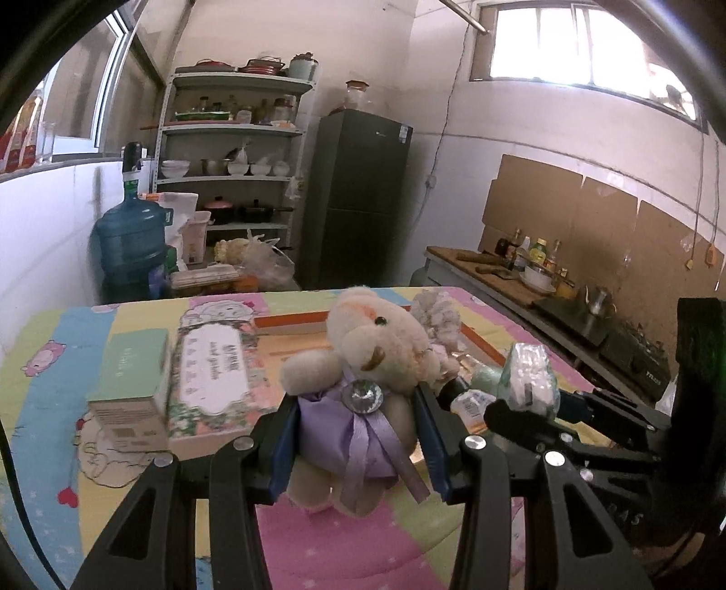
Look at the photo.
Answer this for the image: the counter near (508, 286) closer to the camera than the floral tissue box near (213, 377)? no
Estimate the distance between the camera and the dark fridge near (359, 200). 6.0 feet
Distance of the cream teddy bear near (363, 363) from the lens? 0.3 feet
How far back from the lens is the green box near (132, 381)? 0.5 feet
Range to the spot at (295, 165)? 5.4 feet
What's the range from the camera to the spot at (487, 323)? 1.7 feet
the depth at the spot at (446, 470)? 0.2 feet
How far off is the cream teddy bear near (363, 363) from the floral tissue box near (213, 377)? 0.5 feet
